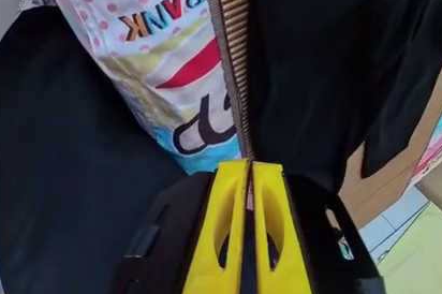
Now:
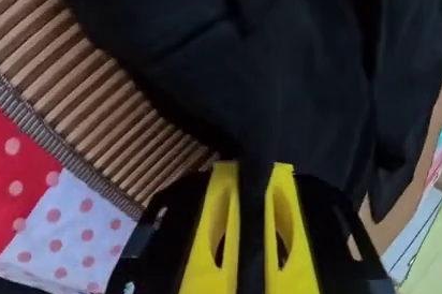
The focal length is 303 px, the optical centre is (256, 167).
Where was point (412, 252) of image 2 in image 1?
[385, 248]
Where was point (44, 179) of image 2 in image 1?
out of view
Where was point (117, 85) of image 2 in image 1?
out of view
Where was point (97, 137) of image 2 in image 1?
out of view
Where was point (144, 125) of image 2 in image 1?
out of view
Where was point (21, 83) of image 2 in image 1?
out of view
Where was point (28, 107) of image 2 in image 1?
out of view
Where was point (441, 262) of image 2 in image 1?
[411, 264]
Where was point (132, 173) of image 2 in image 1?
out of view
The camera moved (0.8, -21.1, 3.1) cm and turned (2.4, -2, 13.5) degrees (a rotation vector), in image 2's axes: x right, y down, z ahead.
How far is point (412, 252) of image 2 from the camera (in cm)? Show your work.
In image 1: (385, 248)
Lens distortion: too large to triangulate
Estimated depth ≈ 219.8 cm
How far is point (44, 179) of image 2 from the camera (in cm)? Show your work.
In image 1: out of view, so can't triangulate
Estimated depth ≈ 15.6 cm
